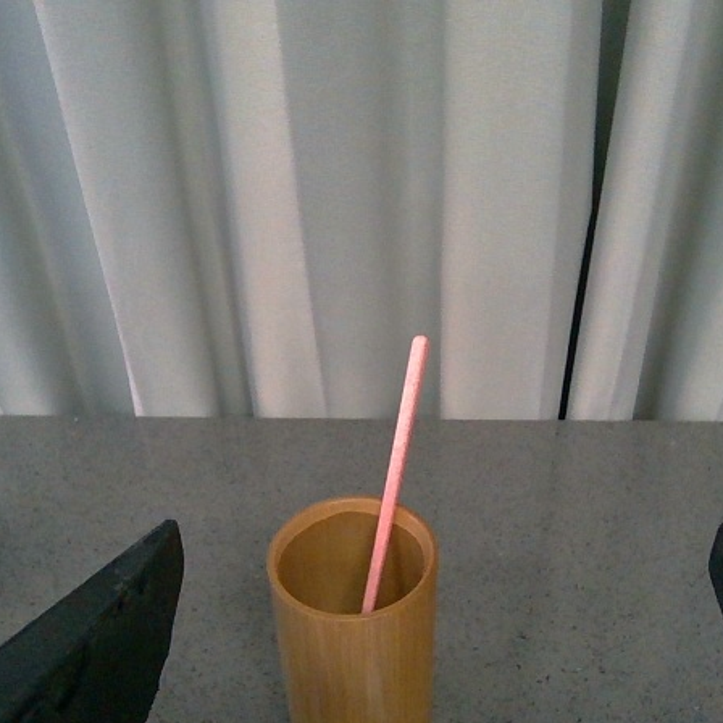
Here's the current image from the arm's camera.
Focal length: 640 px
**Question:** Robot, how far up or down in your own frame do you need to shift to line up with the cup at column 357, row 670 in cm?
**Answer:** 18.2cm down

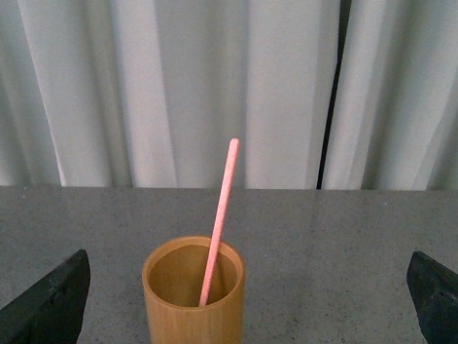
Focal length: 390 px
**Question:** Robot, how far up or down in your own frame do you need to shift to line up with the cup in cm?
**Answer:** 18.1cm down

